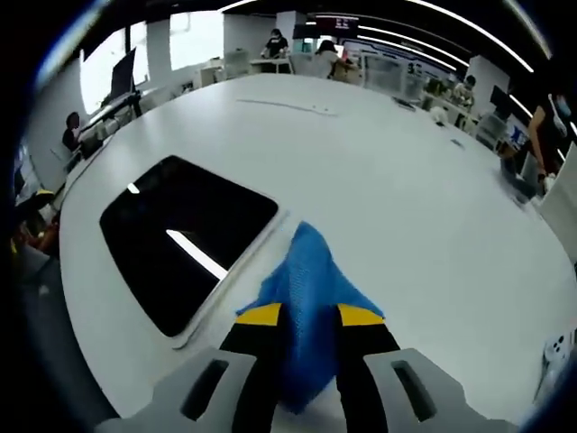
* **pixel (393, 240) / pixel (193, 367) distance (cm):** 19
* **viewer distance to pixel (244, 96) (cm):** 48
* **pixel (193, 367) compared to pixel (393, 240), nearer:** pixel (193, 367)
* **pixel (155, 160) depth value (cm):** 25
